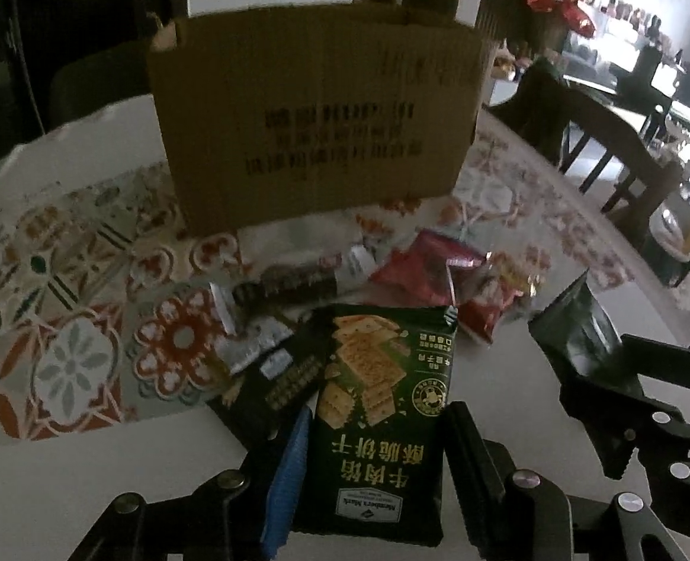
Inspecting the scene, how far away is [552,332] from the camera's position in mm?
130

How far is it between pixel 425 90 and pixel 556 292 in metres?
0.179

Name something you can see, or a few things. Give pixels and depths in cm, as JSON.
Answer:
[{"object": "black packet", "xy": [275, 391], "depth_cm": 17.9}, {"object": "green cracker packet", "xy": [388, 391], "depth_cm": 11.6}, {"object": "white table", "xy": [86, 462], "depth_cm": 15.1}]

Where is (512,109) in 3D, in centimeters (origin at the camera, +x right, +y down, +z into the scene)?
(30.7, -33.6, 58.8)

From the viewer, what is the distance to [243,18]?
0.257m

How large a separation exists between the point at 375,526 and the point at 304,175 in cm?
22.6

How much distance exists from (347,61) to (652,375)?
0.796 ft

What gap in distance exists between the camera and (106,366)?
19.3cm

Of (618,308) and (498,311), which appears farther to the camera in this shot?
(618,308)

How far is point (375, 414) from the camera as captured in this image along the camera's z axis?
0.365 ft

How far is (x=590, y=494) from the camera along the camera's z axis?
0.482 feet

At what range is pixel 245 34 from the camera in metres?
0.163

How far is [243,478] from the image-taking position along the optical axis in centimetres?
7.3

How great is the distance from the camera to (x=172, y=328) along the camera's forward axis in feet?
0.704

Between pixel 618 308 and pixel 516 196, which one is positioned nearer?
pixel 618 308

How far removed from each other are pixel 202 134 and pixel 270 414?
0.560 ft

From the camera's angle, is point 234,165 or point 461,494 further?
point 234,165

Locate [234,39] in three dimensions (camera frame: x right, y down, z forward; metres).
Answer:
(-0.063, -0.135, 0.164)
